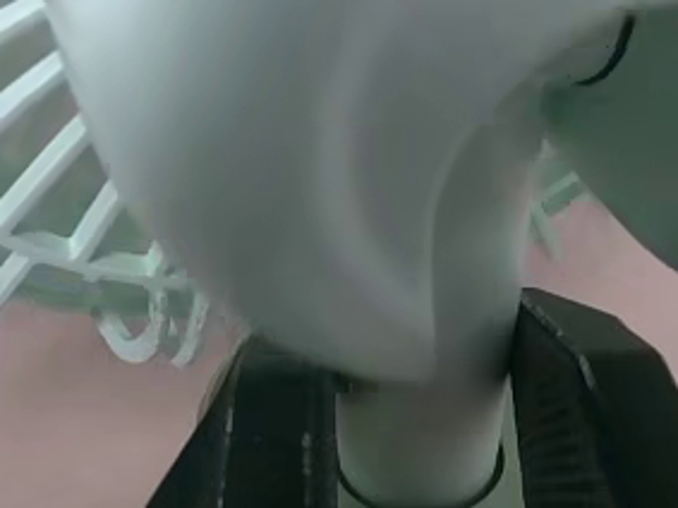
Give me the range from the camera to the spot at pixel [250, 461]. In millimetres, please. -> About 66 millimetres
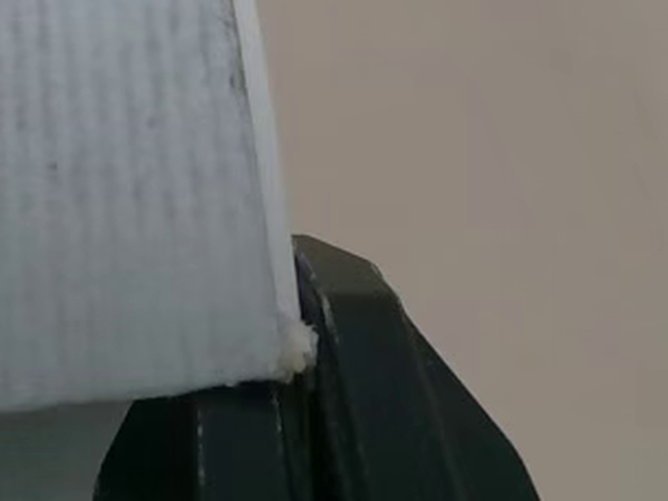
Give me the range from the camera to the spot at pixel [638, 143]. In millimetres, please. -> About 202 millimetres
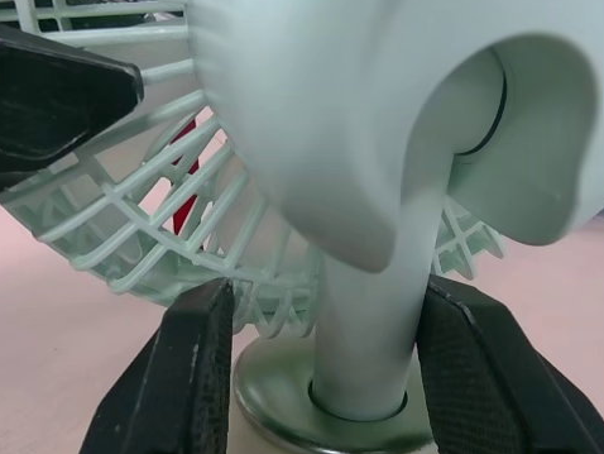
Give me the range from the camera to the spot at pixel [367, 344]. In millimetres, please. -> About 90 millimetres
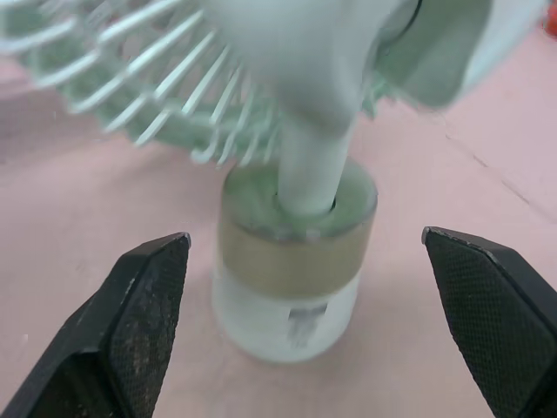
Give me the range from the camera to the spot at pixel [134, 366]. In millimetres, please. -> About 62 millimetres
